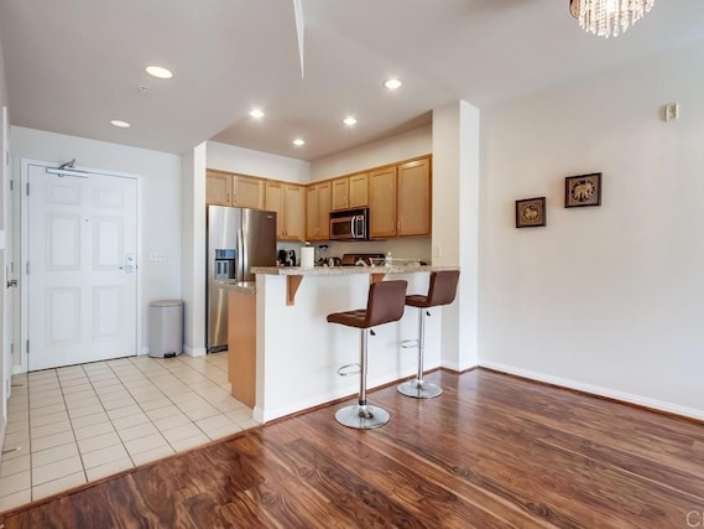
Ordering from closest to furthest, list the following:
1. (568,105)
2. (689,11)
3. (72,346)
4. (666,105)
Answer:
1. (689,11)
2. (666,105)
3. (568,105)
4. (72,346)

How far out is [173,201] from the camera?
15.1ft

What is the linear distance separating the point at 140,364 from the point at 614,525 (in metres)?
4.13

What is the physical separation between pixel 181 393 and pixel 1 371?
1.17m

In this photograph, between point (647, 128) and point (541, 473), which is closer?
point (541, 473)

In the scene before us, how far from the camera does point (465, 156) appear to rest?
3649 mm

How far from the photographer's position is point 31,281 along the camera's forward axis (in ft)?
12.5

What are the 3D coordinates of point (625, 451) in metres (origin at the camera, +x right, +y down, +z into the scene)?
(1.61, 1.10, 2.16)

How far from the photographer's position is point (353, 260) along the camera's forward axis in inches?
208

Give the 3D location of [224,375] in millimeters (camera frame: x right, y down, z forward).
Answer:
(-1187, 1045, 3599)

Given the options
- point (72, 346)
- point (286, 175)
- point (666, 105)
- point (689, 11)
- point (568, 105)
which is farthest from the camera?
point (286, 175)

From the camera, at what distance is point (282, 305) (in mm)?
2648

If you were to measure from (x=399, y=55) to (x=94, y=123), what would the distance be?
9.27 feet

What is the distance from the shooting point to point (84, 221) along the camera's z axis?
4.08 meters

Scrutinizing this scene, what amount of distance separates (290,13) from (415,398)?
2685mm

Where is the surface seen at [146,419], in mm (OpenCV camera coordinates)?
(-1409, 1066, 2668)

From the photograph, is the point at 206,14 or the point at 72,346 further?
the point at 72,346

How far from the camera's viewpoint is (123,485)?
1.92 m

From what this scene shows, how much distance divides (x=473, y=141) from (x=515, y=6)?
1.54m

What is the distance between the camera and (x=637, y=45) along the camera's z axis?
8.57 ft

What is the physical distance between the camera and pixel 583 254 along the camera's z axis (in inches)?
122

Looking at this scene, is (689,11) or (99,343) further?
(99,343)

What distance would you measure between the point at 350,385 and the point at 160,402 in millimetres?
1473
